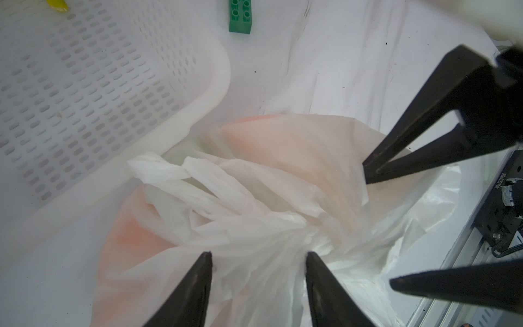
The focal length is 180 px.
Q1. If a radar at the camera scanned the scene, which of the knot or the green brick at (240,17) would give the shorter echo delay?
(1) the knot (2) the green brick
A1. 1

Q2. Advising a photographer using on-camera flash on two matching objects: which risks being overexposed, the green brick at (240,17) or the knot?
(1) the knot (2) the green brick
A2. 1

